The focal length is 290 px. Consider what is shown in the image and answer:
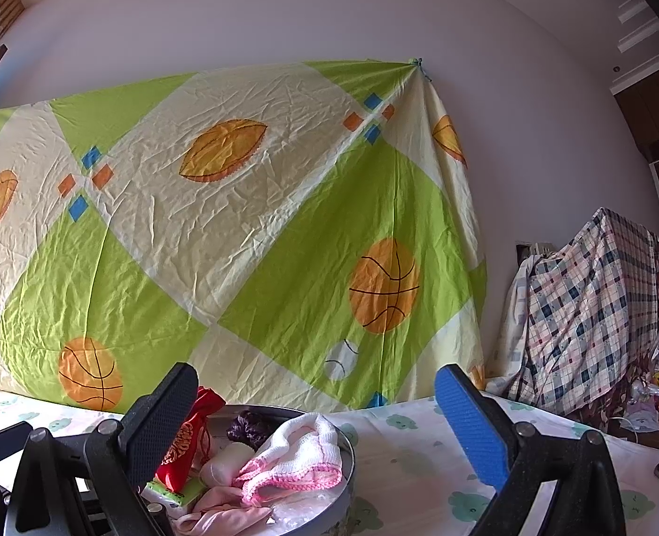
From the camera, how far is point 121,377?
369mm

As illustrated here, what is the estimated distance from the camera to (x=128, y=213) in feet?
1.27

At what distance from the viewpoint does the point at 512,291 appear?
0.55 meters

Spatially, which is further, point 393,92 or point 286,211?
point 393,92

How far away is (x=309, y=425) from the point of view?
264 mm

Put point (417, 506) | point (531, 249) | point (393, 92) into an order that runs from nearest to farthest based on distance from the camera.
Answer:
point (417, 506)
point (393, 92)
point (531, 249)

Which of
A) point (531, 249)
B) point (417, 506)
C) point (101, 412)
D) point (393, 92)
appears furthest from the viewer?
point (531, 249)

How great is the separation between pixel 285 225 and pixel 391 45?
0.58 meters

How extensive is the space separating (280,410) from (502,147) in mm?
793

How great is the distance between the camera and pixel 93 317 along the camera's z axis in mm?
354

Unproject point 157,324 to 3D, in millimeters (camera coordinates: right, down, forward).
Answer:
(-270, 86, 390)

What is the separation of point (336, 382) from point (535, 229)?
656mm

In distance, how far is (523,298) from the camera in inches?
20.51

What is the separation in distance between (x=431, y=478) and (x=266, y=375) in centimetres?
31.0

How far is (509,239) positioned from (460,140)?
0.861ft

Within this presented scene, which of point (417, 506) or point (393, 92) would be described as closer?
point (417, 506)

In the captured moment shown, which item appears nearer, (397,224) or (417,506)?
(417,506)

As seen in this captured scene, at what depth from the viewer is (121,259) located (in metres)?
0.38

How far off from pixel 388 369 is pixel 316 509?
33.3 centimetres

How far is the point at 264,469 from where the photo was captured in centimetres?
19.7

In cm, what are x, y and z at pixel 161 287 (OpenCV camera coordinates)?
(-26.1, 2.8, 39.5)

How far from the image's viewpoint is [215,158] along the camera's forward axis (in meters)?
0.43

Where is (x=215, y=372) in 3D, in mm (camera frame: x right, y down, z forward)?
(-188, 171, 428)
